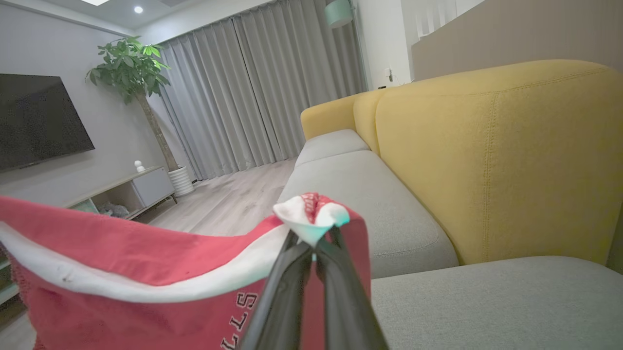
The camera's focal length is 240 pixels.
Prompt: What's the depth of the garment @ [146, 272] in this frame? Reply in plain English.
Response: 5.2 inches.

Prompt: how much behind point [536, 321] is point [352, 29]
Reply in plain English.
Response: The gap is 111.0 inches.

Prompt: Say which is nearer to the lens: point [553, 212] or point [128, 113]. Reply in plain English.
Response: Point [553, 212] is in front.

